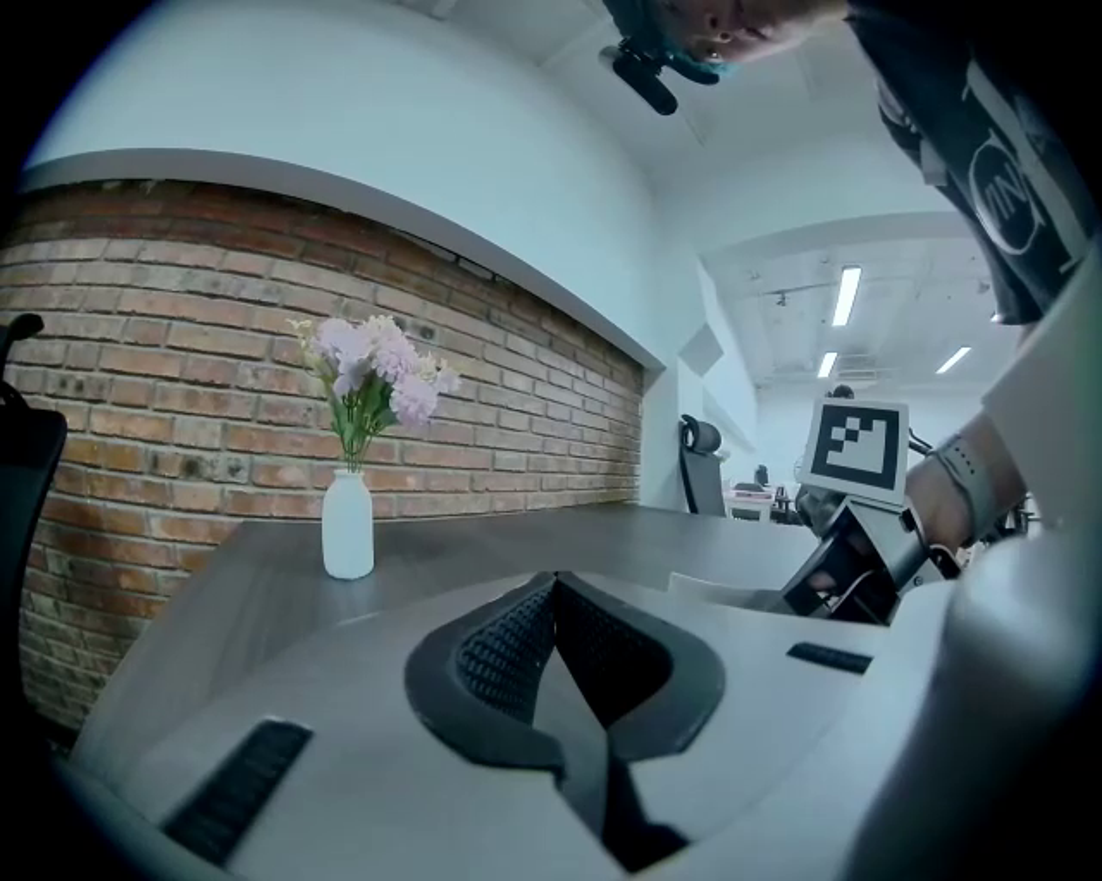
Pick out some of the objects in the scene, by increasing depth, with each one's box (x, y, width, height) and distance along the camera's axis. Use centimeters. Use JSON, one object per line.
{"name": "purple flower bouquet", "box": [291, 317, 169, 156], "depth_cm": 21.4}
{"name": "white vase", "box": [322, 470, 52, 110], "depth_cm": 25.0}
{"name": "black office chair", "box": [678, 415, 49, 101], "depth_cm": 104.2}

